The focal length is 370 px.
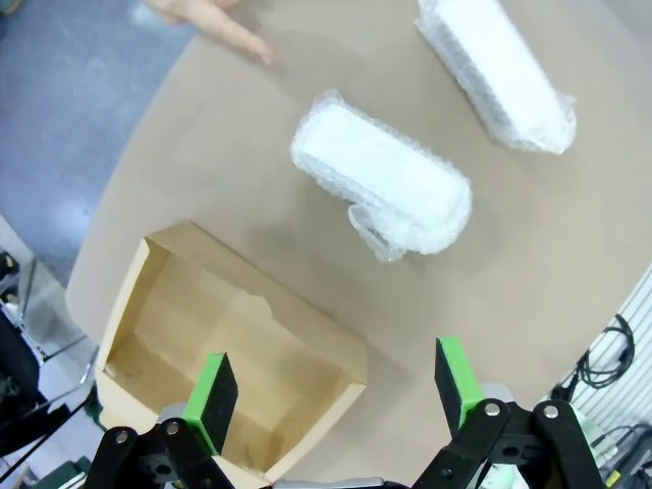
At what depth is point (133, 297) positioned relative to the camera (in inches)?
13.41

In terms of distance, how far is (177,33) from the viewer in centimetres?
121.5

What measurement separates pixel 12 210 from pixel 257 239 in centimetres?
194.6

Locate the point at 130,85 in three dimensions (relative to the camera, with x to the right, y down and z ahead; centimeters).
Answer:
(-82.0, -68.7, 127.4)

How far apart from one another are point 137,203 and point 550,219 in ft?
1.536

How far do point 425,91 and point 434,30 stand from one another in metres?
0.067

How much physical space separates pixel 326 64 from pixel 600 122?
0.310 m

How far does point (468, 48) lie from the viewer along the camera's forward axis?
255 mm

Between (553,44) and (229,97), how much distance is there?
1.171 feet

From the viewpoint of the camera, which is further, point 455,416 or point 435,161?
point 435,161

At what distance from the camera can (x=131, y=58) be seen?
4.110 ft

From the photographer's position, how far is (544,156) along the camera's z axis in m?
0.335

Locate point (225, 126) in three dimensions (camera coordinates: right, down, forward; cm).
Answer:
(-10.8, -13.0, 36.3)

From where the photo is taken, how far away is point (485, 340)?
0.389 meters

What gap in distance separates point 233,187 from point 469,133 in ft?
0.816

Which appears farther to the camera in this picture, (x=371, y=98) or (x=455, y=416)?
(x=371, y=98)

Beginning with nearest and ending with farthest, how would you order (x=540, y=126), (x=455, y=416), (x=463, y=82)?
(x=455, y=416) → (x=540, y=126) → (x=463, y=82)

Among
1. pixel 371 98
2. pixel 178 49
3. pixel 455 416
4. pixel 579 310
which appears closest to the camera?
pixel 455 416

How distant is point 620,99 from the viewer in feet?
1.002

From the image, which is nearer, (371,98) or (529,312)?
(371,98)

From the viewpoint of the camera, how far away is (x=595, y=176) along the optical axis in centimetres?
33.2

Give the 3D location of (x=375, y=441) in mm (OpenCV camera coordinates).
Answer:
(61, 249, 438)

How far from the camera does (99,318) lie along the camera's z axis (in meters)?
0.439
